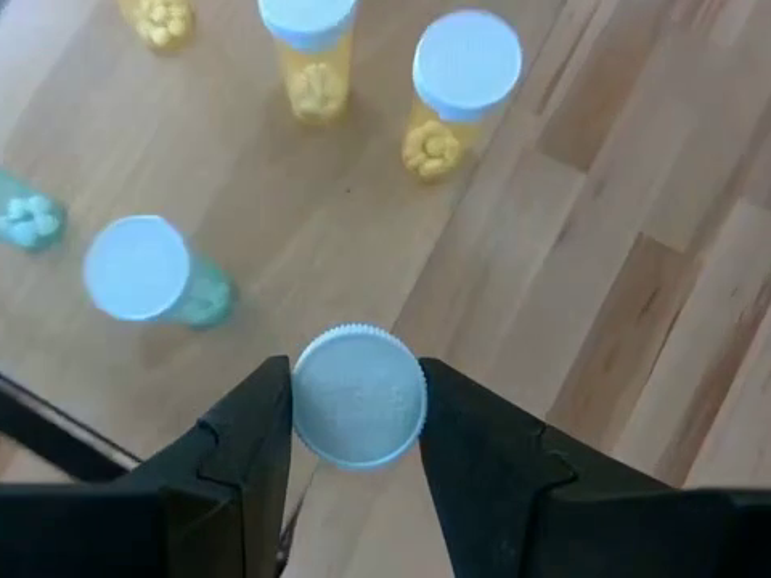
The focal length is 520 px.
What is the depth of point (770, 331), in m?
0.32
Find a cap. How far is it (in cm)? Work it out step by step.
Pixel: (360, 379)
Edge pixels: (359, 325), (359, 468)
Size in the image = 468 - 325 = 143 px
Real size ≈ 2.6 cm
Depth = focal length * real size / size in the image = 520 * 2.6 / 143 = 9.5 cm
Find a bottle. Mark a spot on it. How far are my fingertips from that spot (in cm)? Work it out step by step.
Where the fingertips would meet: pixel (363, 384), depth ≈ 11.0 cm
Bottle: pixel (466, 65), depth ≈ 13.1 cm
Ahead = object depth - fingertip depth = 13.1 - 11.0 = 2.1 cm
Right of the fingertips ≈ 2.8 cm
Down from the fingertips ≈ -7.7 cm
Straight-line distance = sqrt(ahead^2 + right^2 + down^2) = sqrt(2.1^2 + 2.8^2 + (-7.7)^2) = 8.5 cm
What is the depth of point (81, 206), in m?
0.20
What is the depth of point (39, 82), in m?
0.20
